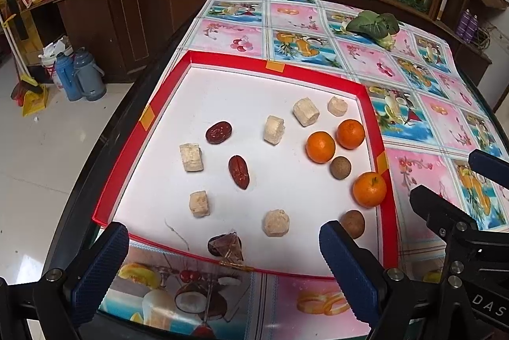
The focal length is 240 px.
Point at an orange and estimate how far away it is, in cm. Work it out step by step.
Location: (319, 145)
Endpoints: (320, 131), (320, 163)
Size in pixels = 163 - 131 = 32 px
Actual size ~ 3.2 cm
Depth = focal length * actual size / size in pixels = 240 * 3.2 / 32 = 24.0 cm
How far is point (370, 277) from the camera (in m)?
0.063
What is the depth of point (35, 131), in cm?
130.0
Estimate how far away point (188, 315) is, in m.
0.156
